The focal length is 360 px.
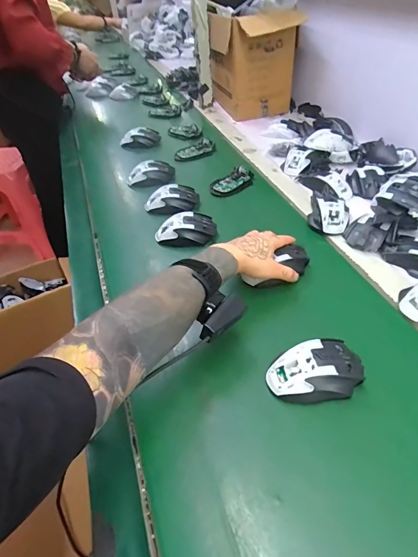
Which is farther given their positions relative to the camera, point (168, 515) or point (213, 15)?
point (213, 15)

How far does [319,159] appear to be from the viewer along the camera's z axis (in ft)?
2.777

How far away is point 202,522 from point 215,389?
5.84 inches

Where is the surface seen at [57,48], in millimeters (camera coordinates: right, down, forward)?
(-445, -676, 1070)

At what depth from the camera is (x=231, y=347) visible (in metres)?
0.515

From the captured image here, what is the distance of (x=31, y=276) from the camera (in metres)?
1.200

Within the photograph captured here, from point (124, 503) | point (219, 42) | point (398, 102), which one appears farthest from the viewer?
point (219, 42)

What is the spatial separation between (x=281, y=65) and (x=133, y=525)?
111.5 centimetres

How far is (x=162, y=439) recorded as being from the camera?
423mm

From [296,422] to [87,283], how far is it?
413 mm

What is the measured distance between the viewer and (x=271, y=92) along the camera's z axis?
1083 mm

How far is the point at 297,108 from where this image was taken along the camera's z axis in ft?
3.697

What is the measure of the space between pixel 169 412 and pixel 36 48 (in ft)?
3.552

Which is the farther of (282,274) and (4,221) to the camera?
(4,221)

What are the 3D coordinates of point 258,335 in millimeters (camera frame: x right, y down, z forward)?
(71, 82, 522)

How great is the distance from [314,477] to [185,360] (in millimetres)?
214

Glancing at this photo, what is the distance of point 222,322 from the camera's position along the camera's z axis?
0.448 meters

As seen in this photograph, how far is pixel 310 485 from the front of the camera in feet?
1.242

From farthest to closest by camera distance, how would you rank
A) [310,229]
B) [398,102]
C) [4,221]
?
1. [4,221]
2. [398,102]
3. [310,229]

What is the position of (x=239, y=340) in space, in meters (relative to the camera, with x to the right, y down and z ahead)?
(0.043, 0.089, 0.519)

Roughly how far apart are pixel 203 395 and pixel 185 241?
321 mm

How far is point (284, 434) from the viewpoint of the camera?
0.416m

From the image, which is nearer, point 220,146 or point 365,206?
point 365,206
